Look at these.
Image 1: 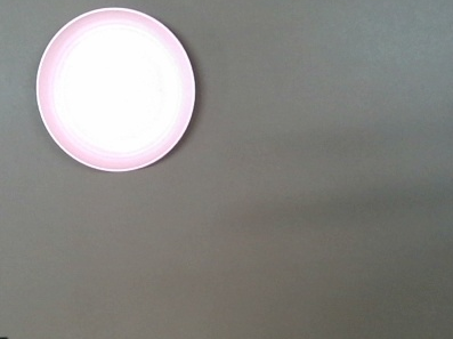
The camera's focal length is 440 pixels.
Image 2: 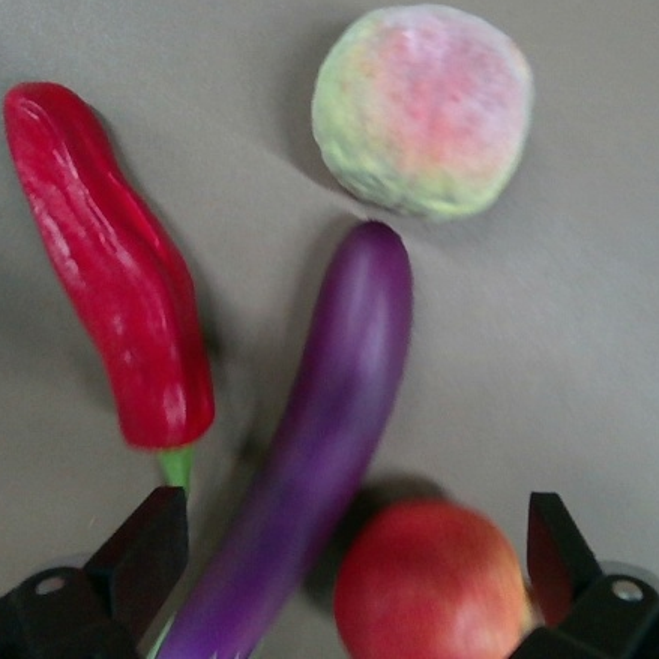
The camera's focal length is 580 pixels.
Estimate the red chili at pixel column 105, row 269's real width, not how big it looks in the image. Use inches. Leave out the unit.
1.5

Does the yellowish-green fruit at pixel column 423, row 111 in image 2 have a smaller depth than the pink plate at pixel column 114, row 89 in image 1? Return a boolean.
true

